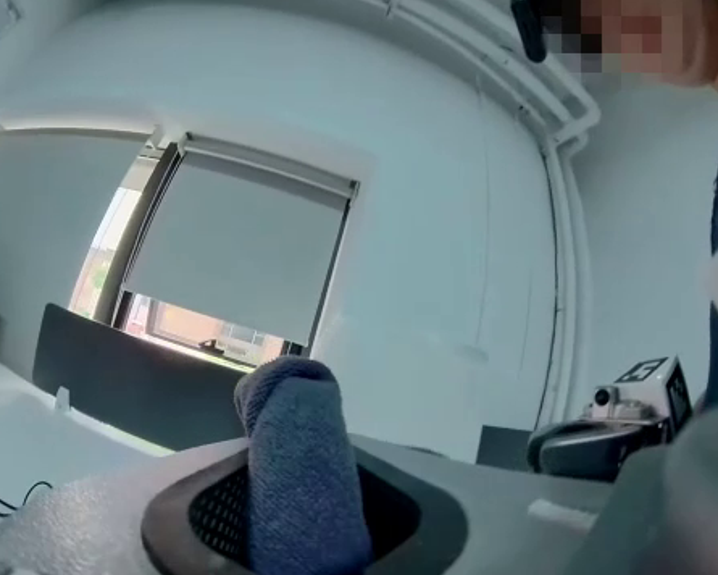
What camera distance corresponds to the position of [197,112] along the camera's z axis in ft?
2.204

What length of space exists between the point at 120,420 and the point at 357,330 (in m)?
0.662

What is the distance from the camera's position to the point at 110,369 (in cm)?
35.9

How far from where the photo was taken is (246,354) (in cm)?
103.0

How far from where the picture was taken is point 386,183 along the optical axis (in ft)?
2.672

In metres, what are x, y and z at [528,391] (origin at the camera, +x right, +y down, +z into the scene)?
(0.749, 0.421, 0.929)

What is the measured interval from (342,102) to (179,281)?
900mm

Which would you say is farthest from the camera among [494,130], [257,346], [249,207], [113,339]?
[494,130]

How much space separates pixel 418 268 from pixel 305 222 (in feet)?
1.422

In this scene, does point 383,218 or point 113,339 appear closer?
point 113,339

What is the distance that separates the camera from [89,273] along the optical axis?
1.771 ft

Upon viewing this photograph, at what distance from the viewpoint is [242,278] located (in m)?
0.764

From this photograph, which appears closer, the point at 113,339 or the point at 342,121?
the point at 113,339

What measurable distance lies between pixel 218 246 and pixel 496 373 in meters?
1.117

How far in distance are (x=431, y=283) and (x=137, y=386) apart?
2.876 ft

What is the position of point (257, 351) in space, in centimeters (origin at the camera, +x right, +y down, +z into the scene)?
(-47.1, 29.7, 104.2)

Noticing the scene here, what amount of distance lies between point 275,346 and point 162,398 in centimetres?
59.3

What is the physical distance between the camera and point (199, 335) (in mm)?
974

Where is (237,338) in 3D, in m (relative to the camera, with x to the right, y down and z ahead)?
(-0.566, 0.236, 1.033)

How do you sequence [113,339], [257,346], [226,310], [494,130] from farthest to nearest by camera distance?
[494,130], [257,346], [226,310], [113,339]

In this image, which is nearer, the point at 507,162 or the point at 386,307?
the point at 386,307

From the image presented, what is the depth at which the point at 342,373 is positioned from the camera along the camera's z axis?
24.97 inches

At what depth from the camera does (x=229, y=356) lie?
1006 mm
